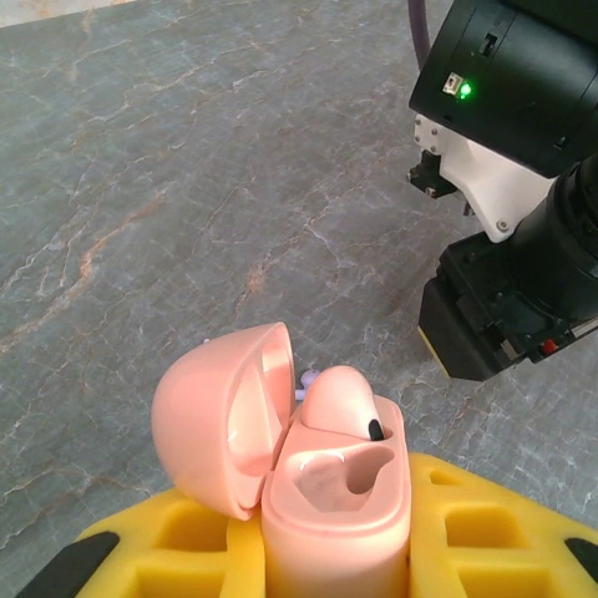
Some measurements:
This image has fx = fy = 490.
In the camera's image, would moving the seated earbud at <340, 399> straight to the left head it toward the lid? yes
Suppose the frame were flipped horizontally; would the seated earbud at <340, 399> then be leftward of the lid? yes
